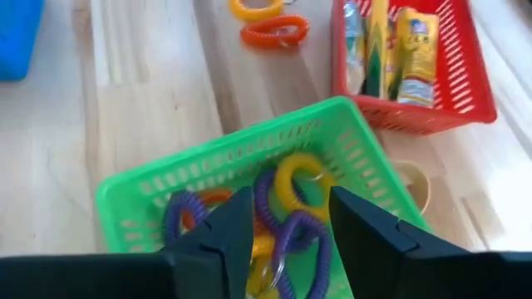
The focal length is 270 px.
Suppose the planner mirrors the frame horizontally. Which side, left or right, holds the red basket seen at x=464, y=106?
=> left
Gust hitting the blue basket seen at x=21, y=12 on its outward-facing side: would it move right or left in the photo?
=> right
